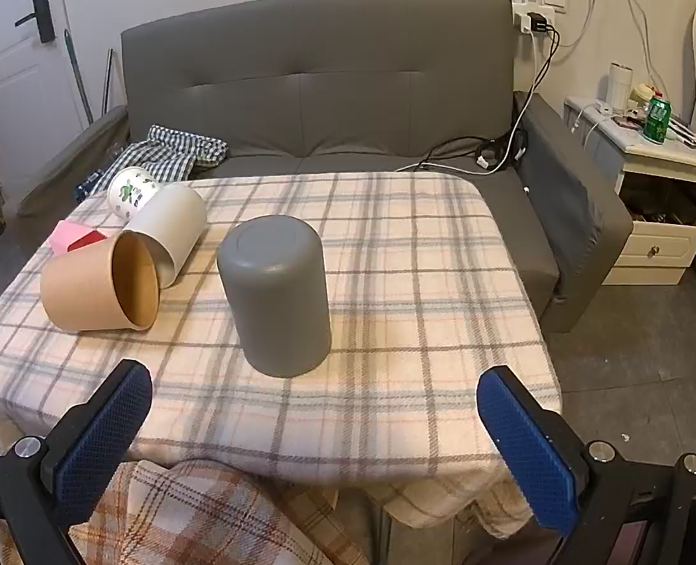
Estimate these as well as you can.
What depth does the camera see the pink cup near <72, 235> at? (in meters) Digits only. 0.334
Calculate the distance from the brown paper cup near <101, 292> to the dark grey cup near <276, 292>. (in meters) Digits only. 0.155
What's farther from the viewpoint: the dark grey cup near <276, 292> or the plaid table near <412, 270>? plaid table
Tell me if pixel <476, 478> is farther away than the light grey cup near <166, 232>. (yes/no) no
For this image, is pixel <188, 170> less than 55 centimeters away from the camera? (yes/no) no
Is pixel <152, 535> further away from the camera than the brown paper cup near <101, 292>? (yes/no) no
